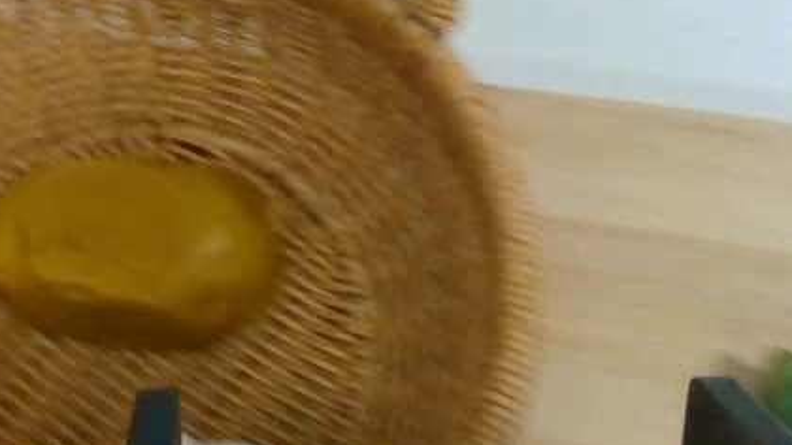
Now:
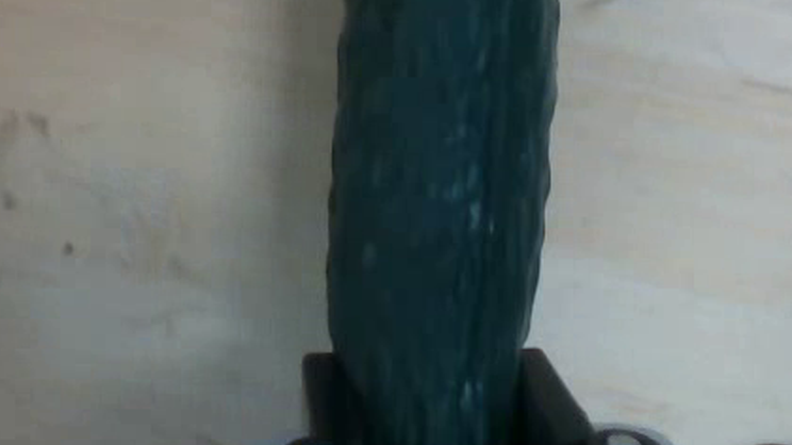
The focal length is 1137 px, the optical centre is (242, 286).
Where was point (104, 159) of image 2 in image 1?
out of view
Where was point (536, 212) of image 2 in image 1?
out of view
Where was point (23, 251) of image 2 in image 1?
out of view
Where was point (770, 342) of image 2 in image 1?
out of view
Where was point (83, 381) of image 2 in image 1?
out of view
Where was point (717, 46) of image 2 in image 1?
out of view
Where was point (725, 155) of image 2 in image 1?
out of view
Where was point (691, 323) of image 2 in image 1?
out of view
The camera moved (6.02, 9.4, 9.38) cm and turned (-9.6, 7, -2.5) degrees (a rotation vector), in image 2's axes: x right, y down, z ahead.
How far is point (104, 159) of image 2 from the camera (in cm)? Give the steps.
Same point in image 1: out of view, so can't triangulate
Estimated depth ~ 24.9 cm
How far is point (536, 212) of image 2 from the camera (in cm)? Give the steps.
Same point in image 1: out of view, so can't triangulate
Estimated depth ~ 18.1 cm
